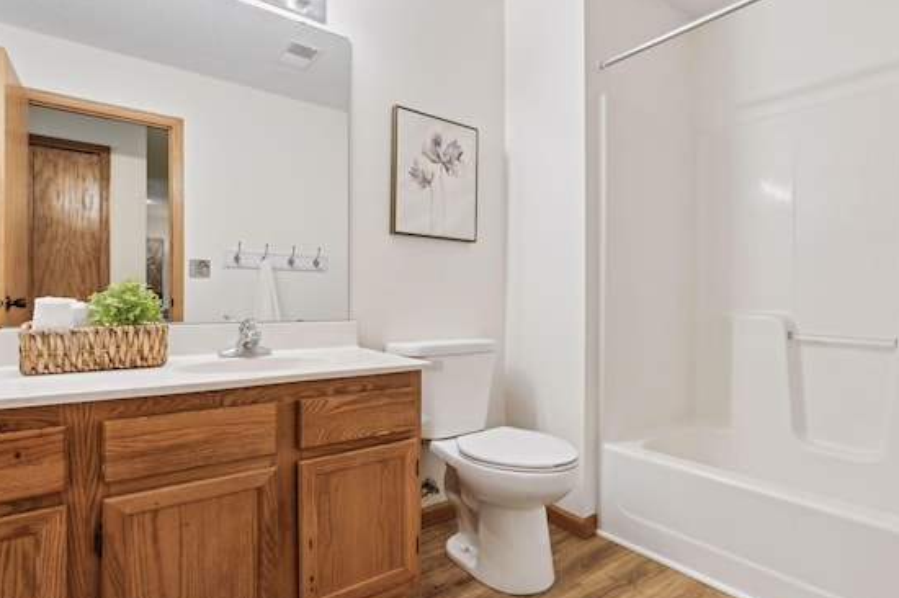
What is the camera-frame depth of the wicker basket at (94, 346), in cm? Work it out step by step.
Opposite edges: (18, 349), (169, 347)
Physical size across the view ≈ 39.7 cm
Apparent size = √((169 - 18)² + (349 - 347)²) = 151 px
Focal length ≈ 520 px
Distance = focal length · physical size / apparent size = 520 · 39.7 / 151 = 136.7 cm
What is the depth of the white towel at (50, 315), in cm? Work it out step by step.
Opposite edges: (32, 313), (74, 313)
Physical size across the view ≈ 10.8 cm
Apparent size = 74 - 32 = 42 px
Distance = focal length · physical size / apparent size = 520 · 10.8 / 42 = 133.7 cm
